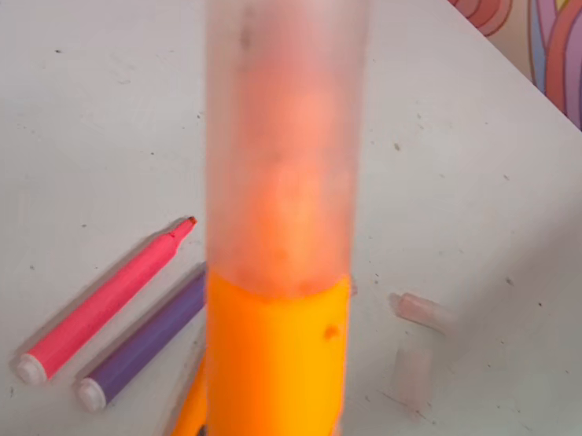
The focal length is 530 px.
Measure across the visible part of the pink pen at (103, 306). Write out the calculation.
Physical span ≈ 11.8 cm
Edges: (22, 379), (194, 225)
Apparent span = √((194 − 22)² + (379 − 225)²) = 231 px
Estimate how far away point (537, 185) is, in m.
0.53
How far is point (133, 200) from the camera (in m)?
0.32
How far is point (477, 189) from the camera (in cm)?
47.9
